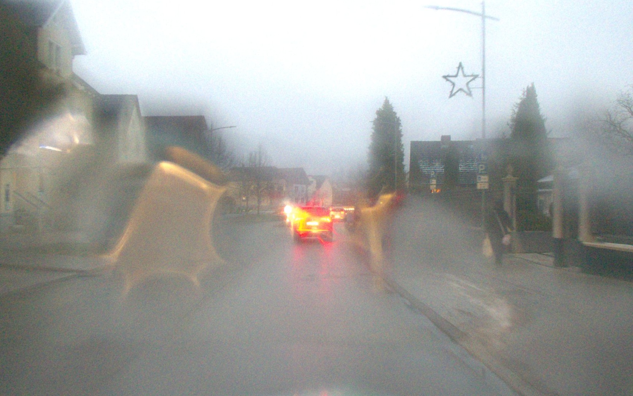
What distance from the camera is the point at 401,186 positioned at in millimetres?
56368

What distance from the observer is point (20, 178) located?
105 ft

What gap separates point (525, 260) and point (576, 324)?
9.94 metres

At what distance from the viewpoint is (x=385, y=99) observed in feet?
201

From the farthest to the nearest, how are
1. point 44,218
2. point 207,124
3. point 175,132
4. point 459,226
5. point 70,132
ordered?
point 175,132, point 207,124, point 70,132, point 44,218, point 459,226

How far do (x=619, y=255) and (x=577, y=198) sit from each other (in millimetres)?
2555

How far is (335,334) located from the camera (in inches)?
303

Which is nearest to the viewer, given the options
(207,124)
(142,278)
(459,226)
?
(142,278)

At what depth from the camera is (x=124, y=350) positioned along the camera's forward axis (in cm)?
658

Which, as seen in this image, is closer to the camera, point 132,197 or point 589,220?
point 589,220

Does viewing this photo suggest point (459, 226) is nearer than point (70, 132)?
Yes

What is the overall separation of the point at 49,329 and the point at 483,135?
56.4 ft

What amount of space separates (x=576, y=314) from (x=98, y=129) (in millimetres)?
45441

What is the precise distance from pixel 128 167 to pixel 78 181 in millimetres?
10139

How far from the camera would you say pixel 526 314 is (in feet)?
28.0

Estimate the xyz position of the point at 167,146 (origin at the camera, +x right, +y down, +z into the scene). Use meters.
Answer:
(-15.96, -5.27, 65.51)

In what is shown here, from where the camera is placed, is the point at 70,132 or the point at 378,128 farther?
the point at 378,128

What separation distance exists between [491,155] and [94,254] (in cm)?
1398

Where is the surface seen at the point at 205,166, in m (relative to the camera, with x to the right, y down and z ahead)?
(-8.86, -2.36, 48.71)

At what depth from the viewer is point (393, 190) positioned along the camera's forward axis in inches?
2207

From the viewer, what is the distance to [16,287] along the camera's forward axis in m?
12.5

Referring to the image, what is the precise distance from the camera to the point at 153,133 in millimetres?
64840

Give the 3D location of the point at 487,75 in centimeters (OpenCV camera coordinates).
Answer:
(603, -410, 2173)
